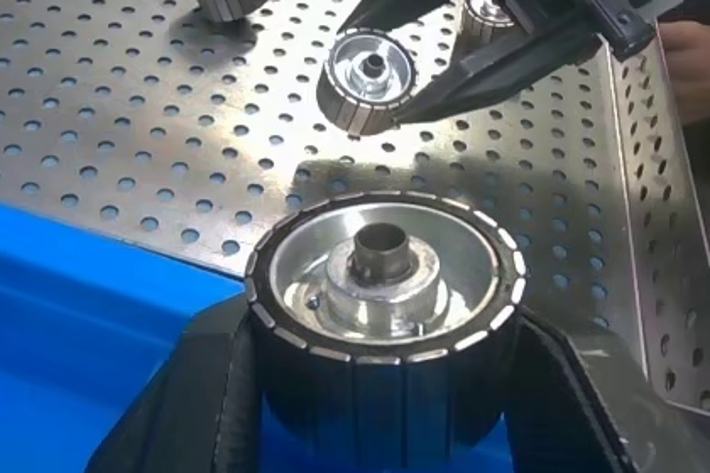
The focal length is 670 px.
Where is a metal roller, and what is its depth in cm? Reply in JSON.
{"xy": [384, 294], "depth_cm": 8.2}
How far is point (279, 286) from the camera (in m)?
0.09
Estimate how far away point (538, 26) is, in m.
0.25
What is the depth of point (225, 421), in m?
0.07
